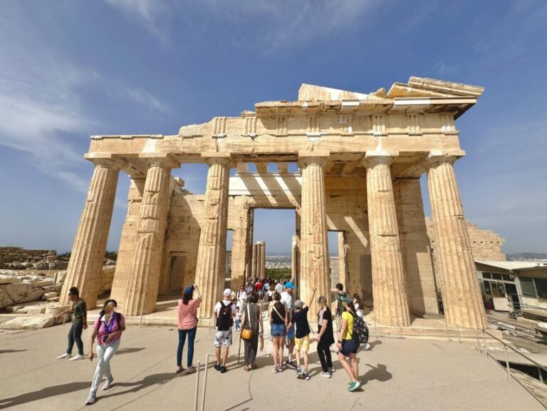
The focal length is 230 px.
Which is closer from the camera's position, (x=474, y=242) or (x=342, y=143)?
(x=342, y=143)

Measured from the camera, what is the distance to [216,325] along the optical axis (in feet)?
16.3

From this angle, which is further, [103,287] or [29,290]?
[103,287]

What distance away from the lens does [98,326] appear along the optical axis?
3969 mm

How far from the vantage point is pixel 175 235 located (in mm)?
14508

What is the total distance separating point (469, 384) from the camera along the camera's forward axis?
4.60 metres

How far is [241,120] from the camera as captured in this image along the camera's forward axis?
1100 centimetres

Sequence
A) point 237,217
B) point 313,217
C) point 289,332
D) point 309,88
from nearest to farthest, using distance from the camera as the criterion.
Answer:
point 289,332
point 313,217
point 309,88
point 237,217

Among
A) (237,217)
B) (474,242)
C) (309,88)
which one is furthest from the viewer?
(474,242)

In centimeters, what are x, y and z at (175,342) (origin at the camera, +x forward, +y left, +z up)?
(678, 291, -405)

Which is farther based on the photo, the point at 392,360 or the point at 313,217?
the point at 313,217

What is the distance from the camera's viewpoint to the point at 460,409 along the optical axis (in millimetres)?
3771

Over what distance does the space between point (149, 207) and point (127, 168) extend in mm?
3652

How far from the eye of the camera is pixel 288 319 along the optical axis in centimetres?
520

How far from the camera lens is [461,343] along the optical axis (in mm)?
7461

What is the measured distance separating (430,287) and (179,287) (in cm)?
1630

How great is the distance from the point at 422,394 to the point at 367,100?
10316 millimetres

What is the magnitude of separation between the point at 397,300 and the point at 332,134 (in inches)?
292

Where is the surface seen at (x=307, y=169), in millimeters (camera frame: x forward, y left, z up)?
(10422, -1545, 1643)

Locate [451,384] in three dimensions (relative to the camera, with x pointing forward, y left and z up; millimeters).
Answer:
(4543, -3553, -3567)

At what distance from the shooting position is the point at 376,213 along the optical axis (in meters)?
9.77

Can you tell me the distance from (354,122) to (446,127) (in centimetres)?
402

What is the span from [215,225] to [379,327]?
7.41 metres
